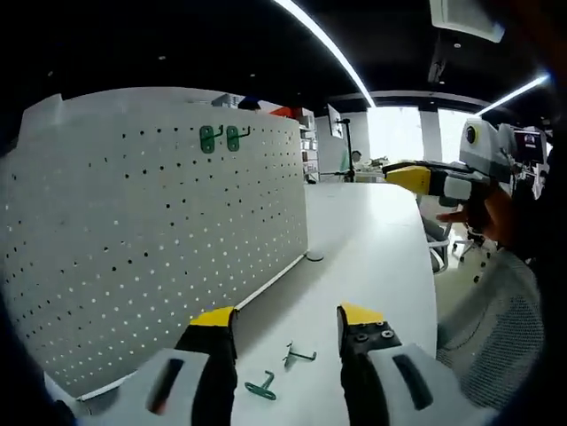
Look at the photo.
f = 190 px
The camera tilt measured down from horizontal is 16°.
